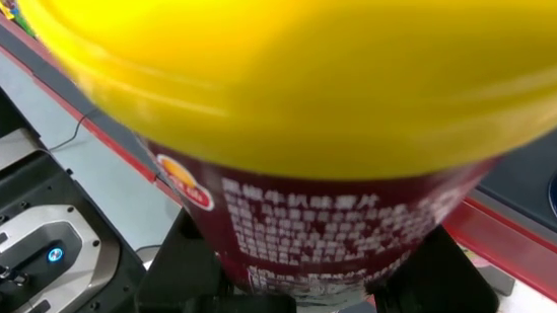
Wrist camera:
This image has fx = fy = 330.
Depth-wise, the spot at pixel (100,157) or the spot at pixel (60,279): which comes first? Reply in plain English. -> It's the spot at pixel (60,279).
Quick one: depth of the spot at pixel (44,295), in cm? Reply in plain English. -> It's 34.7 cm away.
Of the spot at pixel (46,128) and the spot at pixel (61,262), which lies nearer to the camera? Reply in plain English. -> Closer: the spot at pixel (61,262)
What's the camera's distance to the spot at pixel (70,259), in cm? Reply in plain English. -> About 36.8 cm.
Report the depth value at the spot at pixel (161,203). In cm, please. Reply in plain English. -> The depth is 125.7 cm.
